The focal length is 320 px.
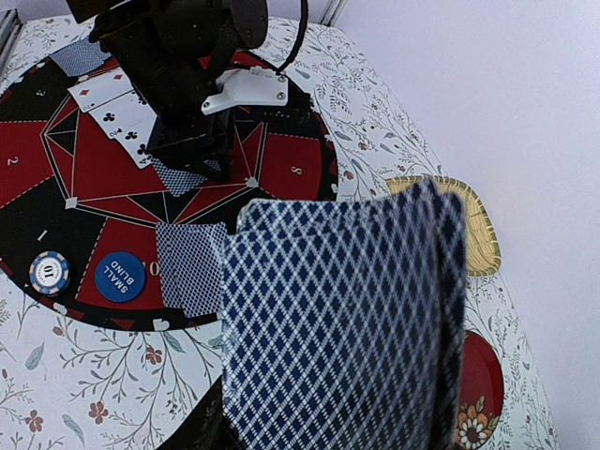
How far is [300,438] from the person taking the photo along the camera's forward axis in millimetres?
62

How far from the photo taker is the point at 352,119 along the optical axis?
0.503 metres

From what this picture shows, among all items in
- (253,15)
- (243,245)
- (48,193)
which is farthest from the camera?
(48,193)

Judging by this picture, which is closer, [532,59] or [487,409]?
[487,409]

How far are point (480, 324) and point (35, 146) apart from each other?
0.625 metres

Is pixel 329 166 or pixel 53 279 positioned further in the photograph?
pixel 329 166

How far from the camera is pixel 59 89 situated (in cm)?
31.5

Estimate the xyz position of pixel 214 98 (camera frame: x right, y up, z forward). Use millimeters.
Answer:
(-75, 106, 254)

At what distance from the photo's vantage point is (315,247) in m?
0.068

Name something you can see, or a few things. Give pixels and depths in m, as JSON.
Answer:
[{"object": "dark-red plate", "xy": [479, 385], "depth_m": 0.338}, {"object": "blue small-blind chip", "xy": [118, 277], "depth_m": 0.253}, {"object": "striped chip", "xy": [49, 273], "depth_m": 0.217}]

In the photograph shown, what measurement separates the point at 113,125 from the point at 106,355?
0.841ft

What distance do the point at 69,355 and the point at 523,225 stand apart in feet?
1.975

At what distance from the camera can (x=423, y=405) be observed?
62 millimetres

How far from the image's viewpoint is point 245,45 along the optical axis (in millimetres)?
178

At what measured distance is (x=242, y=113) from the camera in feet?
1.348

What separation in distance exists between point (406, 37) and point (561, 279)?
1.728 ft

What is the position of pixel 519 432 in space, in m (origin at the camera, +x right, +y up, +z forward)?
(0.332, -0.319, 0.333)

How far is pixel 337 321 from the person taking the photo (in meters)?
0.066
